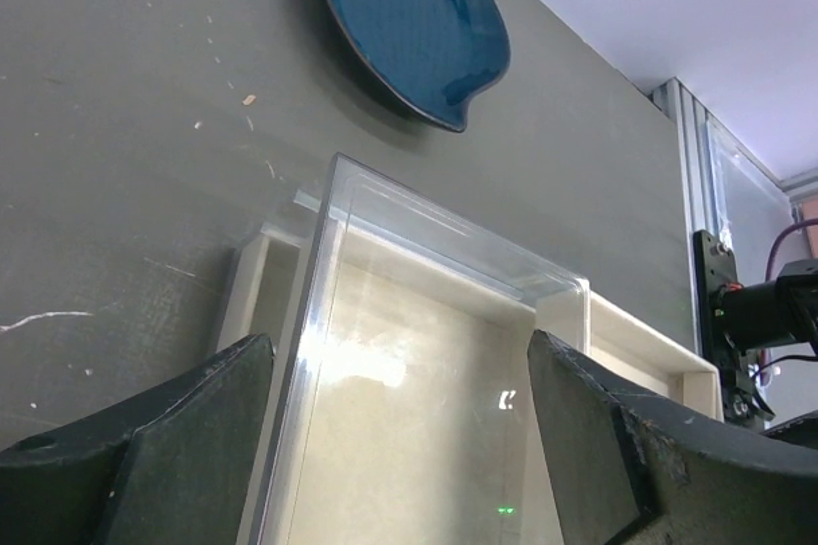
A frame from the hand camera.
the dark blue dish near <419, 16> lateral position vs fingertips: Right by 1.4 centimeters
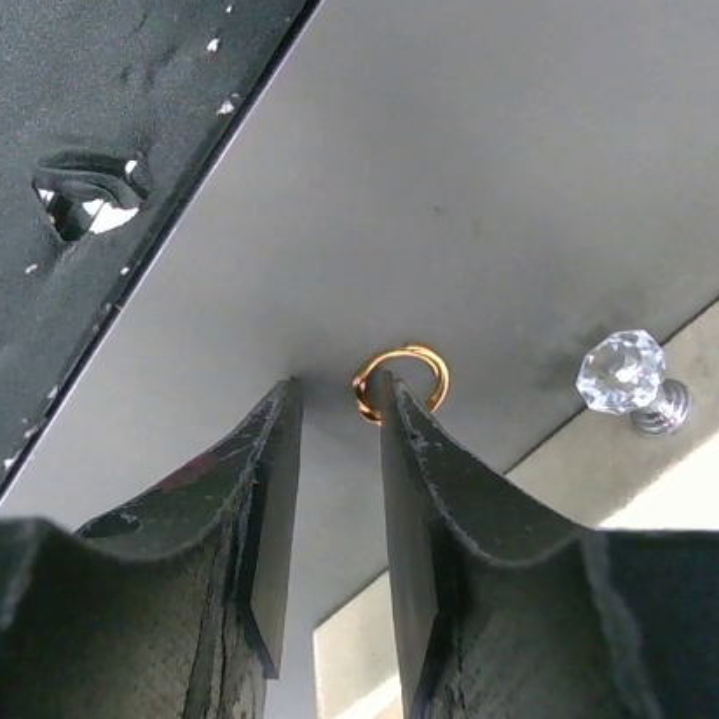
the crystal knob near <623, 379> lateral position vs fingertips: Right by 5.7 centimeters
